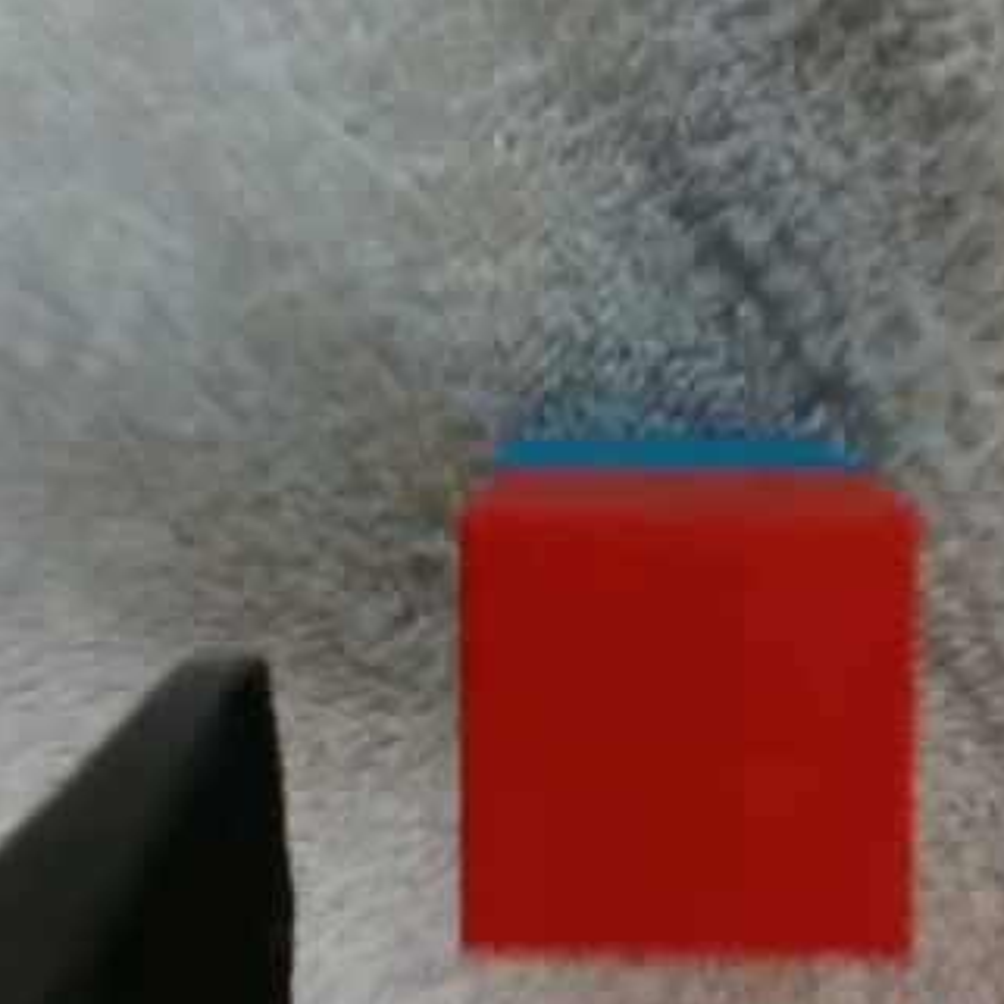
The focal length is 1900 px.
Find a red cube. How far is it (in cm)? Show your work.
Pixel: (692, 720)
Opposite edges: (461, 697), (914, 697)
Size in the image = 914 − 461 = 453 px
Physical size ≈ 3.9 cm
Depth = focal length × physical size / size in the image = 1900 × 3.9 / 453 = 16.4 cm
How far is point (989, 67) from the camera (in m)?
0.232
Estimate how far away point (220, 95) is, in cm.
23.8
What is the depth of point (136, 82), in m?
0.238
